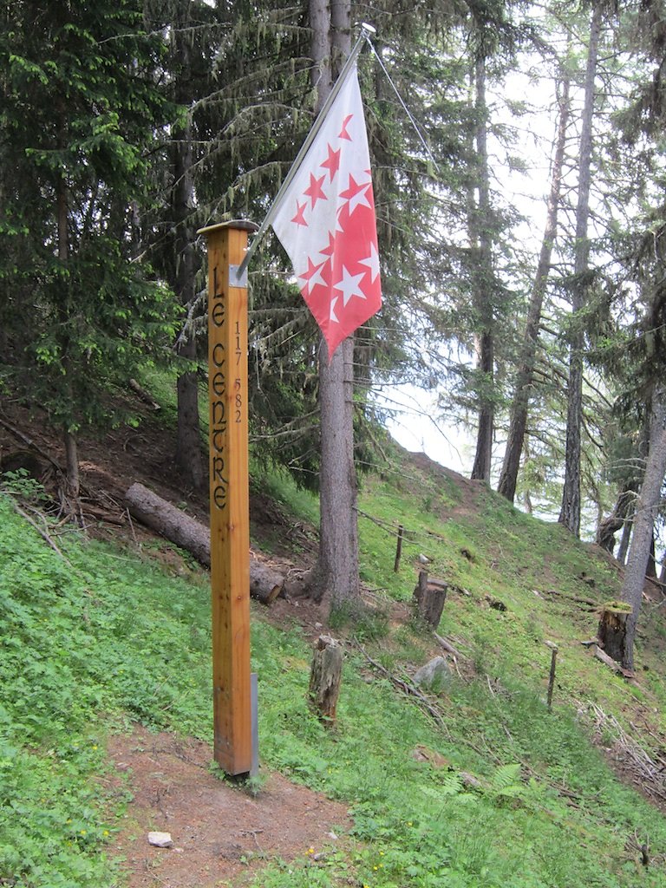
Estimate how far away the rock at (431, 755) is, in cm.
695.1
